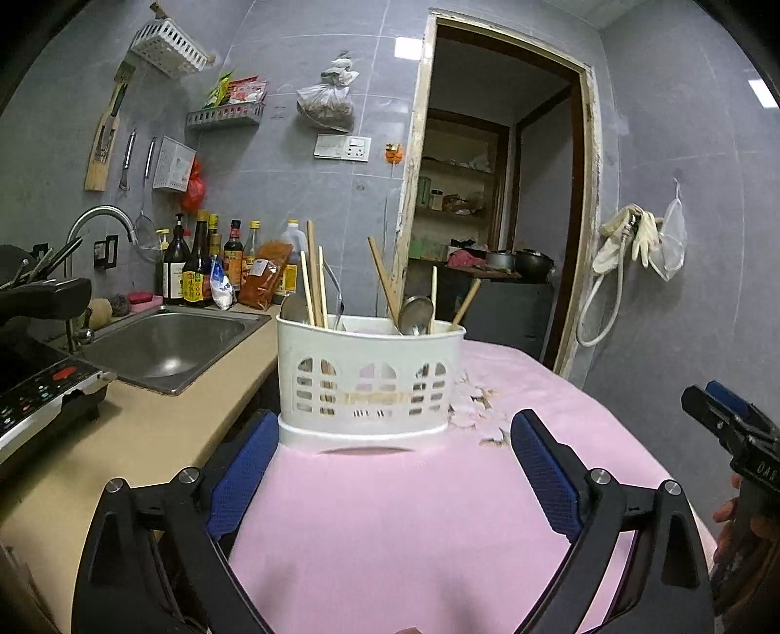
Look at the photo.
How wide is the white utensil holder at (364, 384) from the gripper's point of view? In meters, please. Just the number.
0.17
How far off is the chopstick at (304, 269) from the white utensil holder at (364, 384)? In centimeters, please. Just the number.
14
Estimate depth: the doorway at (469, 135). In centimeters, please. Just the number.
196
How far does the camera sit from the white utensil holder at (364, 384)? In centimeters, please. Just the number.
26
